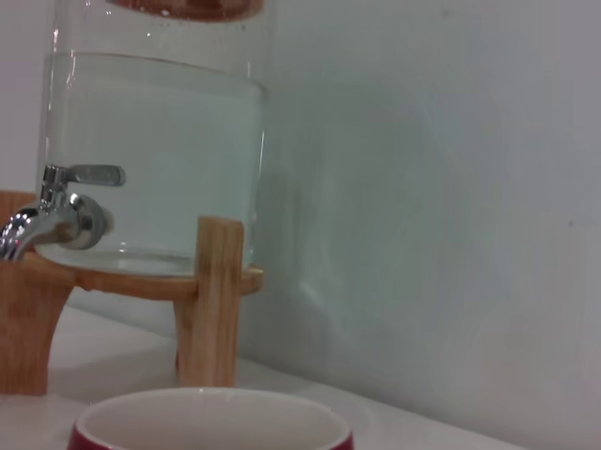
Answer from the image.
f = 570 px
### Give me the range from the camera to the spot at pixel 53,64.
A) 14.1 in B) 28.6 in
A)

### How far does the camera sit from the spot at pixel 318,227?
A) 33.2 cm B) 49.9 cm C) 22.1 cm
B)

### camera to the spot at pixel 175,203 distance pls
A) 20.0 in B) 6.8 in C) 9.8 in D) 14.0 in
D)

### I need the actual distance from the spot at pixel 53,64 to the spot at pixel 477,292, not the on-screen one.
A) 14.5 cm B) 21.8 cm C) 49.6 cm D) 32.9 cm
D)

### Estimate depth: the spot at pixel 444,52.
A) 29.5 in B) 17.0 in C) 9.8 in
B)

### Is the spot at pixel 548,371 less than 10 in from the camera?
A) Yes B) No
B)

